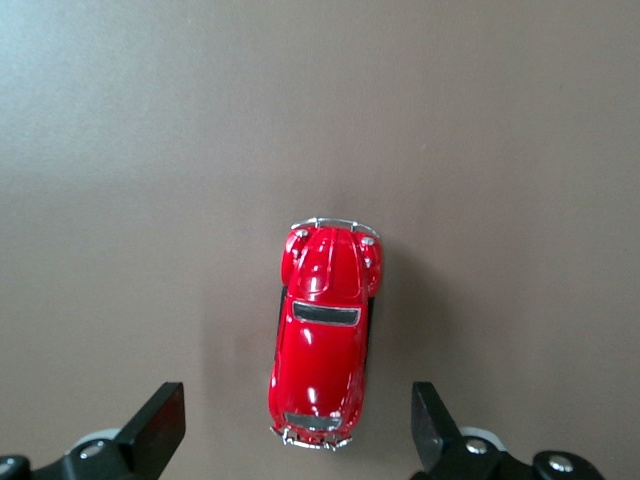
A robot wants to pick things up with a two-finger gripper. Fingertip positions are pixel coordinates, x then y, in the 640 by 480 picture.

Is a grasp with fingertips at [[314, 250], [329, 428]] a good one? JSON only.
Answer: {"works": false, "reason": "too_narrow"}

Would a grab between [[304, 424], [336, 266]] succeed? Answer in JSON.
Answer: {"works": false, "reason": "too_narrow"}

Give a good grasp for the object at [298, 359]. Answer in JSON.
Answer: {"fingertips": [[258, 323], [386, 337]]}

